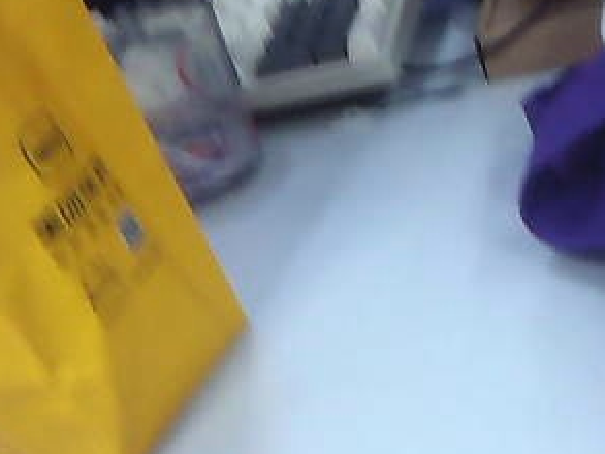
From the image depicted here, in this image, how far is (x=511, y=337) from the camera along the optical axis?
13.77 inches

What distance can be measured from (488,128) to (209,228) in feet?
0.504

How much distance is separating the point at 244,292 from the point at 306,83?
0.491 feet

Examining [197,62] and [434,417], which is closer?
[434,417]

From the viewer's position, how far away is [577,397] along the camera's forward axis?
1.033 ft

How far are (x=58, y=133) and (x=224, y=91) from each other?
190 millimetres

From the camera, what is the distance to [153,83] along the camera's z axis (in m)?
0.486

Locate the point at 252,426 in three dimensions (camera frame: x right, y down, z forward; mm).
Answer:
(-19, 76, 356)

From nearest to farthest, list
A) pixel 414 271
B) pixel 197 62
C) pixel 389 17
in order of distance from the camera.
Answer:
pixel 414 271, pixel 197 62, pixel 389 17

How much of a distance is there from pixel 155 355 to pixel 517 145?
0.683 ft

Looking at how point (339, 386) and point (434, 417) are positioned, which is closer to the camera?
point (434, 417)

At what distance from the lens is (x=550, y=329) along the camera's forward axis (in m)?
0.345

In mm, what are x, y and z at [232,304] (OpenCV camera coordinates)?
(-30, 33, 401)

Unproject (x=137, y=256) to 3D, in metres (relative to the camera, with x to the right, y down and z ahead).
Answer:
(-0.062, 0.011, 0.349)

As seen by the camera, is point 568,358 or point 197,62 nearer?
point 568,358

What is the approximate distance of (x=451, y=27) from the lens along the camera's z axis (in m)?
0.587

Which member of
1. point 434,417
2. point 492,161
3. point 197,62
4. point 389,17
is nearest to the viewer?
point 434,417

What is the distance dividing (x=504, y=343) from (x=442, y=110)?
7.80 inches

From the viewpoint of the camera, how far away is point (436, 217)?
43.0 cm

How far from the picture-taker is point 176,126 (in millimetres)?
493

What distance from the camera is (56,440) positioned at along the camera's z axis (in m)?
0.345

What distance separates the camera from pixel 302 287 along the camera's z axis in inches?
16.56

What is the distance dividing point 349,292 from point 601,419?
5.23 inches
